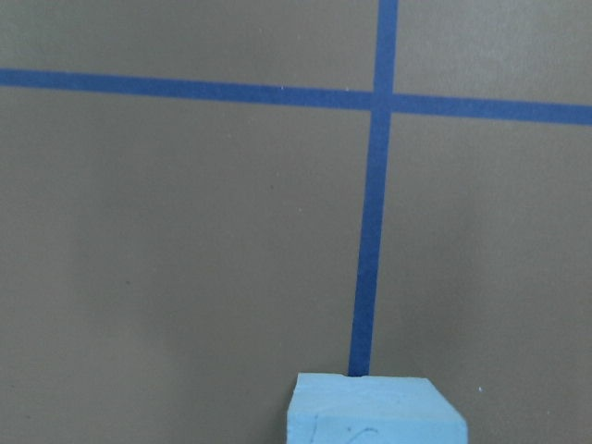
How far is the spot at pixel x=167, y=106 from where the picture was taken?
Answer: around 225 mm
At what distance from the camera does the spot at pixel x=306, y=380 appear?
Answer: around 191 mm
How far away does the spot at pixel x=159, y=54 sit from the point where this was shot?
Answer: around 229 mm
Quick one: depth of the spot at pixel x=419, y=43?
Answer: around 218 mm
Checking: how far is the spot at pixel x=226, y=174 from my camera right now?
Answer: around 219 mm
